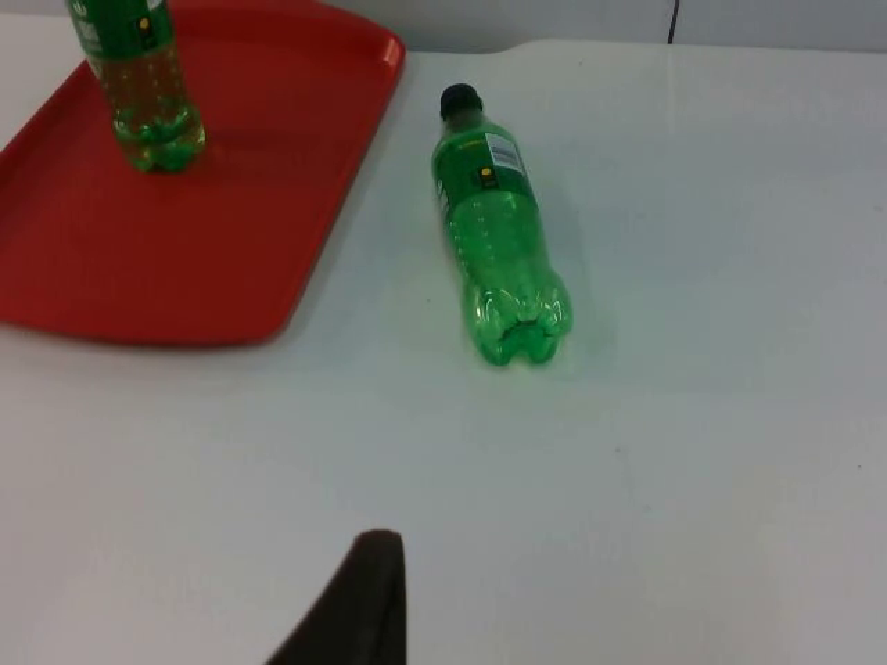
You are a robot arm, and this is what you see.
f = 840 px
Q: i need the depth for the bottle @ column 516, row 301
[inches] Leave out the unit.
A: 18.4
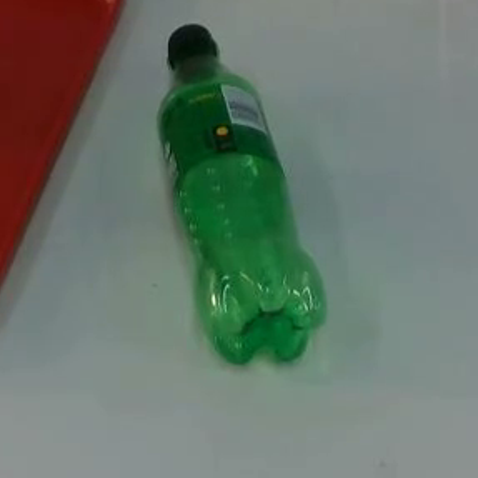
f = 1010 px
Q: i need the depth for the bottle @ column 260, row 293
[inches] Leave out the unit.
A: 18.5
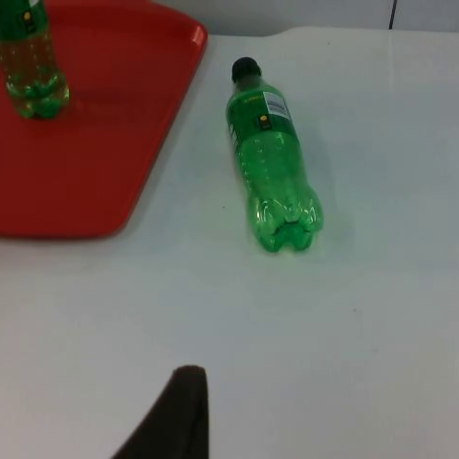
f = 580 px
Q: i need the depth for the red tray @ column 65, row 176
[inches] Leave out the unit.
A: 22.0
